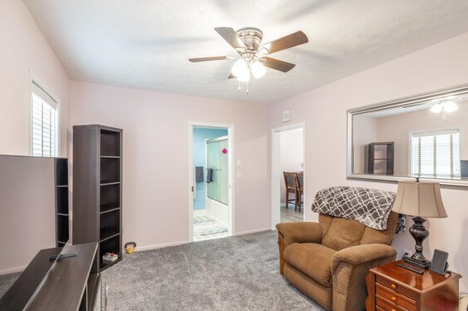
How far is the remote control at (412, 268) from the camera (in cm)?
190.3
